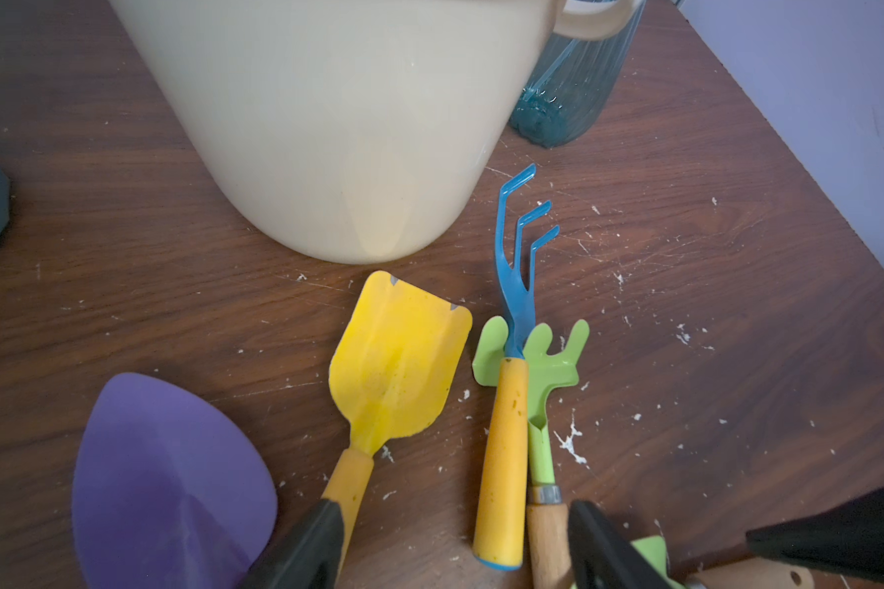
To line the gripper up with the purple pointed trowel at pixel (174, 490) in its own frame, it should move 13 cm to the left and 5 cm down.
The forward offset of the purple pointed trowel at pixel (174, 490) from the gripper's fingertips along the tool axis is 4 cm.
